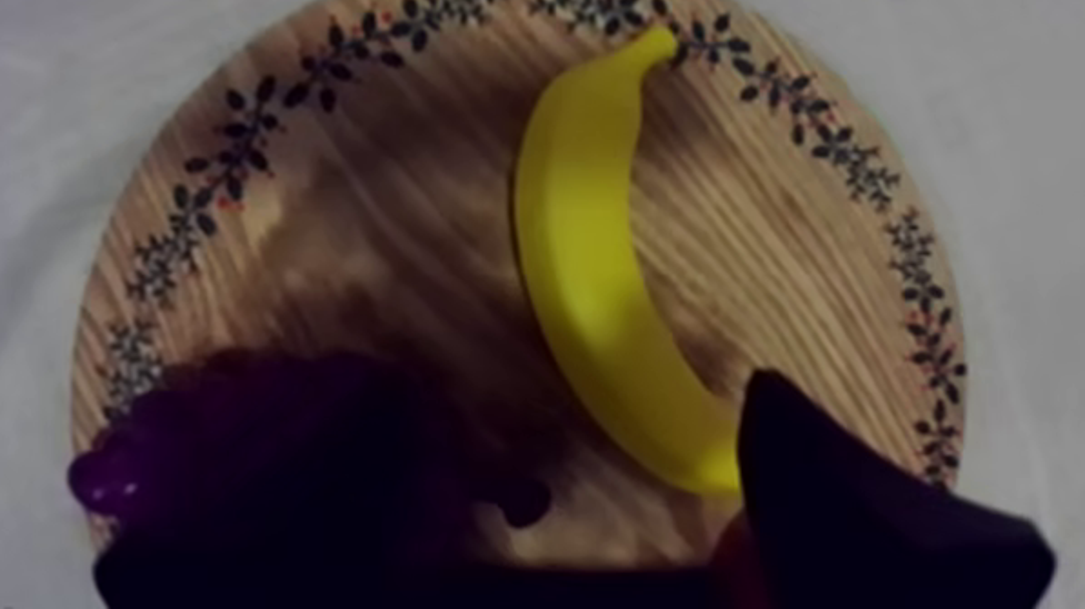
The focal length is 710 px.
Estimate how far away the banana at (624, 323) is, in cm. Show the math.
Real size ≈ 11.7 cm
Edges: (584, 65), (647, 467)
Apparent size = √((647 − 584)² + (467 − 65)²) = 407 px
Depth = focal length × real size ÷ apparent size = 710 × 11.7 ÷ 407 = 20.4 cm
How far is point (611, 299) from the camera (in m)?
0.19
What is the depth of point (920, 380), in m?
0.24
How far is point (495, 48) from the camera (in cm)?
20.9
